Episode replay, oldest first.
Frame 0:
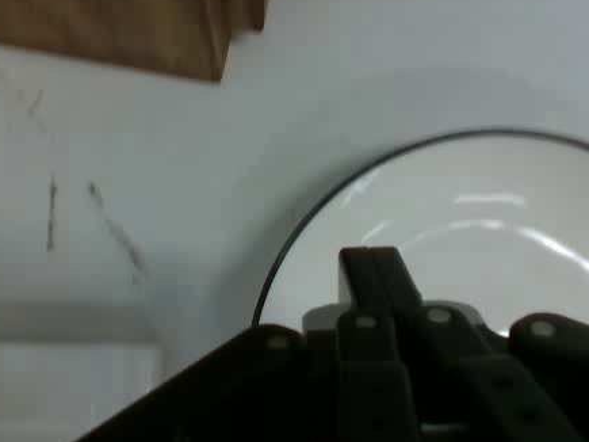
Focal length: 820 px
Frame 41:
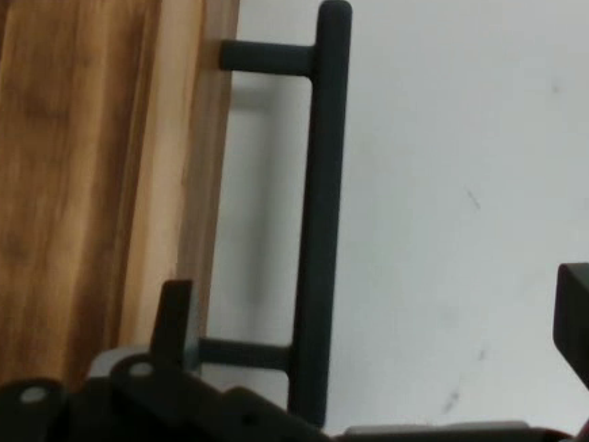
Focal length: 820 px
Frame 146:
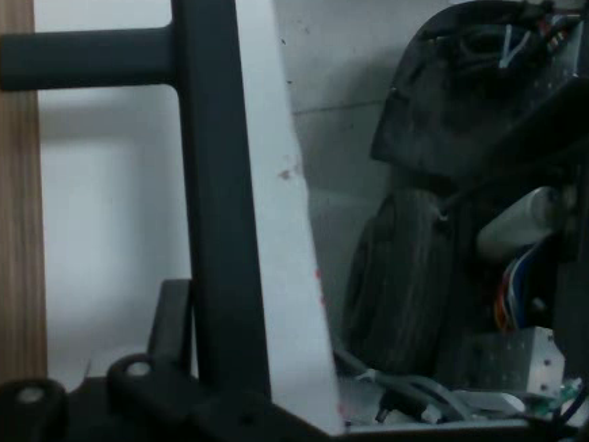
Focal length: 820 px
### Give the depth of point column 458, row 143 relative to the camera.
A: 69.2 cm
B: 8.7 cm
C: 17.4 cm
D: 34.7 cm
A

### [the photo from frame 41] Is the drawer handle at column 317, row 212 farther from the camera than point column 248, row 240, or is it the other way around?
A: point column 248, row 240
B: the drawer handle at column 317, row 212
A

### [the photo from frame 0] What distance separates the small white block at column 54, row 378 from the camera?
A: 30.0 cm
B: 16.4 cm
A

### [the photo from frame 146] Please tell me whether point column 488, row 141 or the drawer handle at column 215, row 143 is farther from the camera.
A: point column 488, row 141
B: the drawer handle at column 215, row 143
A

